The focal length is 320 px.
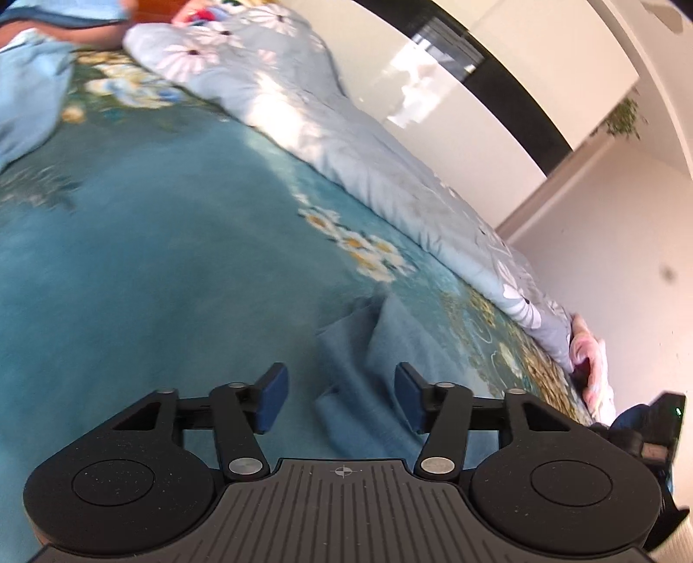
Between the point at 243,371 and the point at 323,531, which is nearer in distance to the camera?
the point at 323,531

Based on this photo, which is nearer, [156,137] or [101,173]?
[101,173]

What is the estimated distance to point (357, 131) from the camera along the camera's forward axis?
2.841 ft

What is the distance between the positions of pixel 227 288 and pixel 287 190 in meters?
0.25

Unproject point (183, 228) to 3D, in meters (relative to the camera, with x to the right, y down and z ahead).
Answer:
(-0.145, -0.063, 0.265)

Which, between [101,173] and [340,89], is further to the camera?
[340,89]

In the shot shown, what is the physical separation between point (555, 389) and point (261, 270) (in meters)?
0.78

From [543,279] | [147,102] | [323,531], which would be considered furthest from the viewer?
[543,279]

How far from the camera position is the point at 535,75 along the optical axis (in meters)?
1.34

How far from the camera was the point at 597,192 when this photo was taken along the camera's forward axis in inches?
96.23

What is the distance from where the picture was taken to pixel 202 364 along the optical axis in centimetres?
19.6

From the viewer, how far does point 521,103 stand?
4.846 ft

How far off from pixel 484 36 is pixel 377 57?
64.7 cm

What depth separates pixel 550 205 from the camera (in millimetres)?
3040

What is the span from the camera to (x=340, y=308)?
1.127ft

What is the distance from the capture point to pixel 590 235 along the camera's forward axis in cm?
237.0

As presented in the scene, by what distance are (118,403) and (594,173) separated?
3.99m

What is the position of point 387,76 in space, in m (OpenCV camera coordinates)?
(0.247, -1.224, 1.479)

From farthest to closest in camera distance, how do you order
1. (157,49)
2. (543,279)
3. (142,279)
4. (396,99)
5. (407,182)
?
(543,279), (396,99), (407,182), (157,49), (142,279)

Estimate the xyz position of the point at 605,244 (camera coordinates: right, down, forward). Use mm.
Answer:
(2347, -475, 2174)

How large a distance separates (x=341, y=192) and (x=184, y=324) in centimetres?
44.5

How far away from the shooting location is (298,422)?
213 millimetres

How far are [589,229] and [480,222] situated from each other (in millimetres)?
1951
